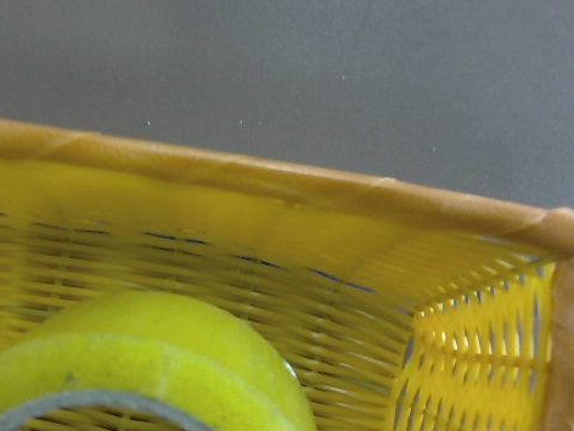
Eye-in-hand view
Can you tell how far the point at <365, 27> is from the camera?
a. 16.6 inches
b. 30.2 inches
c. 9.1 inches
c. 9.1 inches
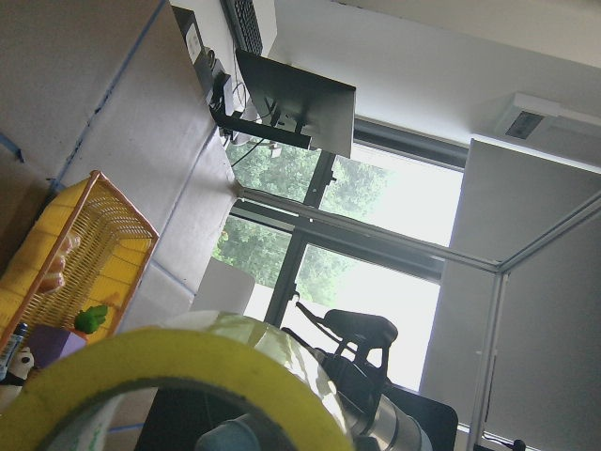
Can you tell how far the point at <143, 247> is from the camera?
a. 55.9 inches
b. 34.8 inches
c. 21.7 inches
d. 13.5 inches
b. 34.8 inches
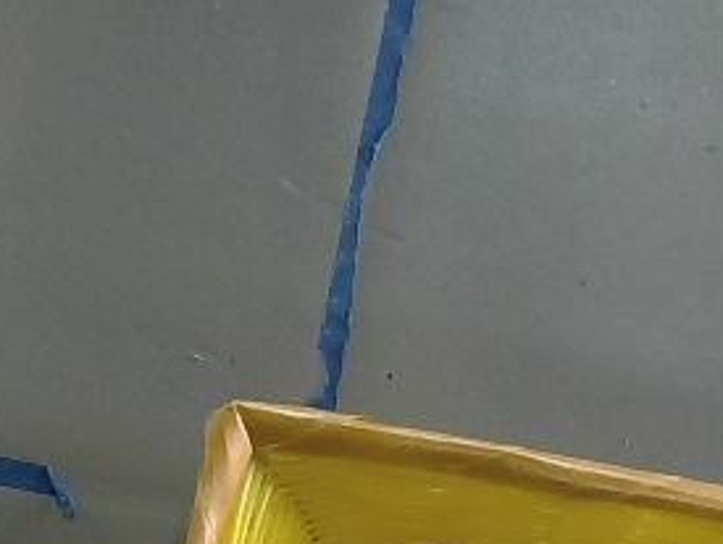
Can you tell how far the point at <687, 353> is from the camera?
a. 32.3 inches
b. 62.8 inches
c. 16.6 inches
c. 16.6 inches
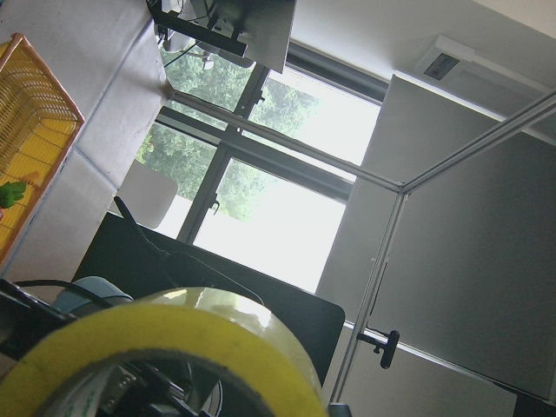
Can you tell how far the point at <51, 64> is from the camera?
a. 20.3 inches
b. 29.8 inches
b. 29.8 inches
